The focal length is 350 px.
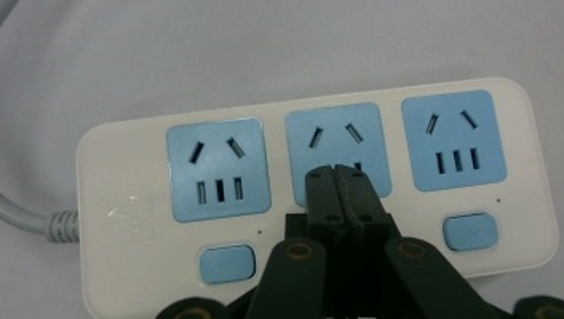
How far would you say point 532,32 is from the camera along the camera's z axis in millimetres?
161

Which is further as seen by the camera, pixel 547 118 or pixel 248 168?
pixel 547 118

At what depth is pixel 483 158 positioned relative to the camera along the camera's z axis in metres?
0.12

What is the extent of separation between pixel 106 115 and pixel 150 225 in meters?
0.07

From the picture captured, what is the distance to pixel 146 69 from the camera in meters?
0.17

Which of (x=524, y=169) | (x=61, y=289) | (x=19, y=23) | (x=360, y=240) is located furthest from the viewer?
(x=19, y=23)

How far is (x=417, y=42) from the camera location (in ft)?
0.53

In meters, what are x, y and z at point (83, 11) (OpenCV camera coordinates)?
(-0.093, -0.070, 0.172)

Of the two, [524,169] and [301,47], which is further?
[301,47]

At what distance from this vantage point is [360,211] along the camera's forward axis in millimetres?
76

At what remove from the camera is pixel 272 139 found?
0.414 ft

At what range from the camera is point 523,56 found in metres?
0.16

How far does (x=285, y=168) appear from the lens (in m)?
0.12

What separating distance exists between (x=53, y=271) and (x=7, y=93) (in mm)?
84

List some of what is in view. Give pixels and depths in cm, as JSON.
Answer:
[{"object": "power strip", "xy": [296, 157], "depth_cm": 12.5}]

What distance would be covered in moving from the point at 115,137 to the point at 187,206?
0.121ft

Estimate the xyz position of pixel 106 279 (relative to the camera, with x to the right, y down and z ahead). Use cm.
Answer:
(-6.1, 4.2, 12.2)
